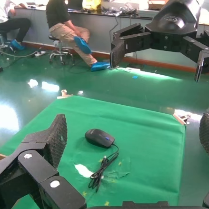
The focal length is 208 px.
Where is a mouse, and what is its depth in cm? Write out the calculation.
Pixel: (99, 137)
Endpoints: (85, 132), (113, 143)
Size in the image = √((113 − 85)² + (143 − 132)²) = 30 px
Actual size ≈ 10.4 cm
Distance = focal length × actual size ÷ size in the image = 208 × 10.4 ÷ 30 = 72.1 cm
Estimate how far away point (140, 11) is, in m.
3.02
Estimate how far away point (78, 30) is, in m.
3.44
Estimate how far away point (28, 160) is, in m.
0.10
